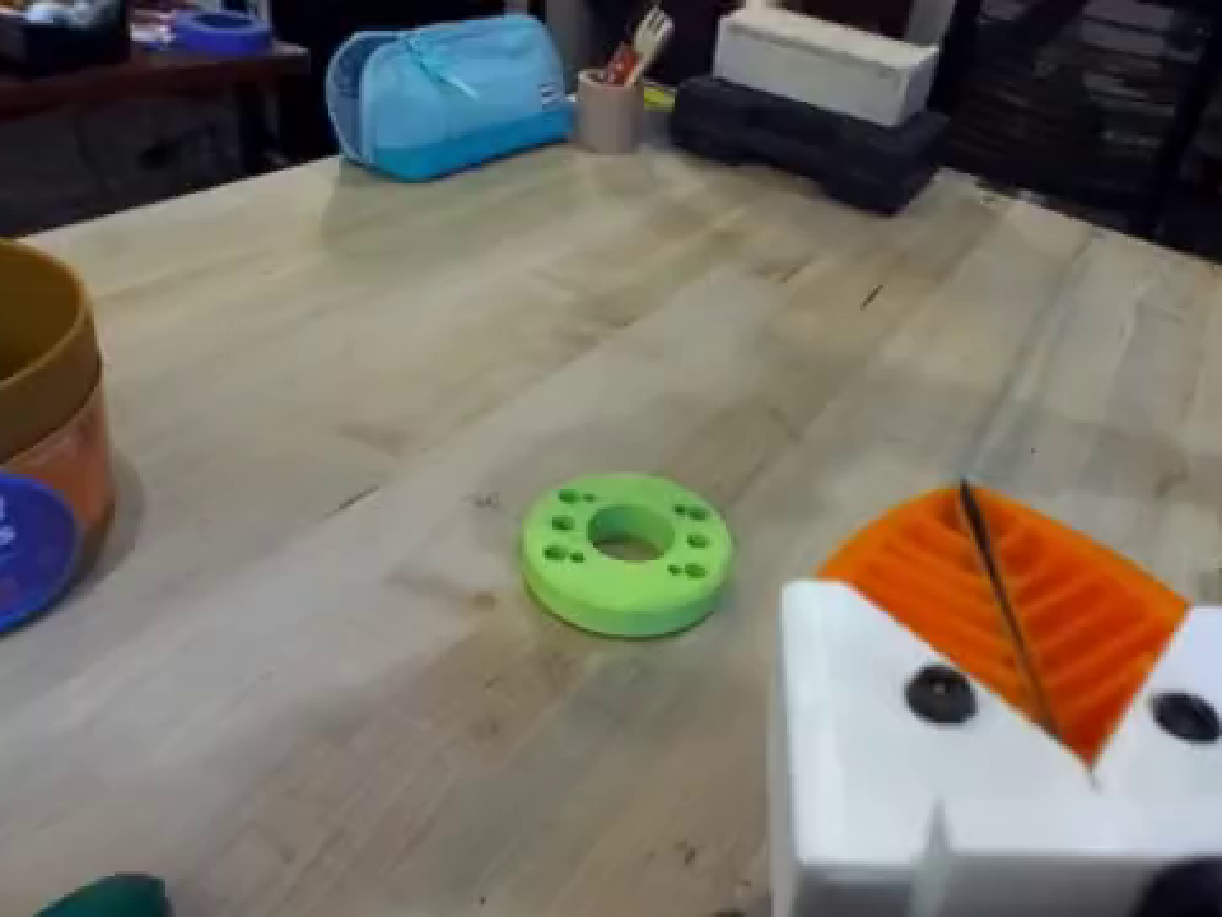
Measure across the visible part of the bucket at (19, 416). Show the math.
Physical size ≈ 14.3 cm
Edges: (22, 245), (22, 620)
Size in pixels = 620 − 245 = 375 px
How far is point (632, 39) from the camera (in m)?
0.846
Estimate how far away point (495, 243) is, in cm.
65.2
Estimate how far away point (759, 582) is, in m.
0.419
